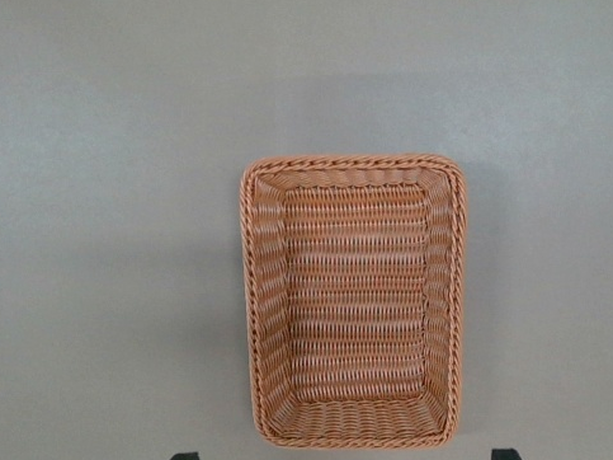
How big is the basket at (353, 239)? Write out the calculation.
True size ~ 33.3 cm
Opposite edges: (352, 156), (352, 446)
Size in pixels = 446 - 156 = 290 px
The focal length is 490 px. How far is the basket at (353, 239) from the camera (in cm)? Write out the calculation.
Distance from the camera = focal length * true size / size in pixels = 490 * 33.3 / 290 = 56.3 cm
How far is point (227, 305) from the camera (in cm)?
62.0
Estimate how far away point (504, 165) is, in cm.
57.5
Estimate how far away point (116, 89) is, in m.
0.573
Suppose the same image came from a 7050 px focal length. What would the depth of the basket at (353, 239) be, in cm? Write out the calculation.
Distance from the camera = focal length * true size / size in pixels = 7050 * 33.3 / 290 = 809.5 cm
